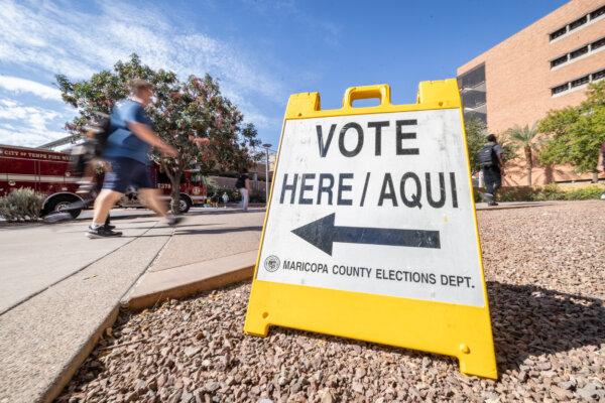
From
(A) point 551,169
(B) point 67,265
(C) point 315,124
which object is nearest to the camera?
(C) point 315,124

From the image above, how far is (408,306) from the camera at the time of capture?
3.60ft

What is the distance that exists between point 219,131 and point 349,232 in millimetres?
11816

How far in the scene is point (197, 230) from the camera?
4742 millimetres

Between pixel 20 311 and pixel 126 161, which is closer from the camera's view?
pixel 20 311

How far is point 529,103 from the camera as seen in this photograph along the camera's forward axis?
30.1 metres

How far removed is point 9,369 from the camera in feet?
2.99

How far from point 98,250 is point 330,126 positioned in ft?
9.85

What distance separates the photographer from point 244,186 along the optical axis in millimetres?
10883

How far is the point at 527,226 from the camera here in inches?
157

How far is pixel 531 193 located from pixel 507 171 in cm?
1869

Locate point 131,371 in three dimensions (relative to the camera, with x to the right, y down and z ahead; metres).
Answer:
(-0.68, 0.67, 1.03)

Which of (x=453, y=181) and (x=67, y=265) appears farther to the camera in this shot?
(x=67, y=265)

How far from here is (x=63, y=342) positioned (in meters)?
1.05

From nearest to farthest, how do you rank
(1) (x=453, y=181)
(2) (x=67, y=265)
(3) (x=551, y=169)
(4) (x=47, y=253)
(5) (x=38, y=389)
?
(5) (x=38, y=389)
(1) (x=453, y=181)
(2) (x=67, y=265)
(4) (x=47, y=253)
(3) (x=551, y=169)

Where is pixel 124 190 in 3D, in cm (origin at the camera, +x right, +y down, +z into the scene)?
(-216, -13, 314)

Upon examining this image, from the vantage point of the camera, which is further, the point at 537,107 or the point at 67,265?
the point at 537,107

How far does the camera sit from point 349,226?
4.17 ft

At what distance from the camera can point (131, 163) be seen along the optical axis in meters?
3.11

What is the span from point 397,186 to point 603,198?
12.8m

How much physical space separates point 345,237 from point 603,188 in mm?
21769

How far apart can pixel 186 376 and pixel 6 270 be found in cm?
238

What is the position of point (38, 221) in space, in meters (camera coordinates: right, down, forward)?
(-7.90, 0.59, 7.76)
